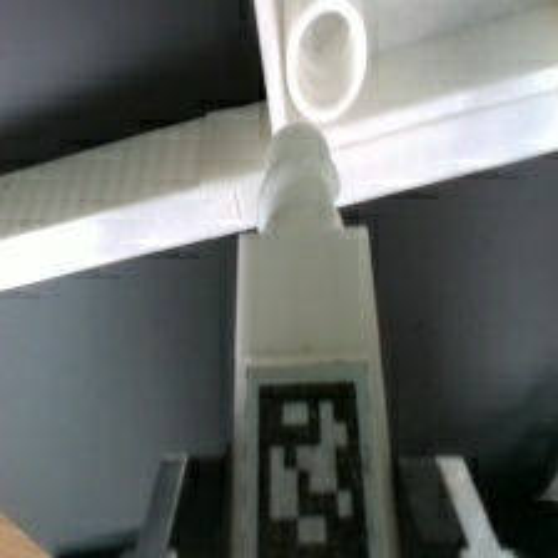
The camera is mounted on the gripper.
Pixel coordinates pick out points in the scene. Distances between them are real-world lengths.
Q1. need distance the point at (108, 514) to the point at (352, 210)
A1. 34.4 cm

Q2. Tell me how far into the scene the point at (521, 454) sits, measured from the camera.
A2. 38.5 cm

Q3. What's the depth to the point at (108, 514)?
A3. 42.8 cm

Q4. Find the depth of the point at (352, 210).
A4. 23.6 cm

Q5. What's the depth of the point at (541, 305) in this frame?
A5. 28.1 cm

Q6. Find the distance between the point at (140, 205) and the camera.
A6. 19.2 cm

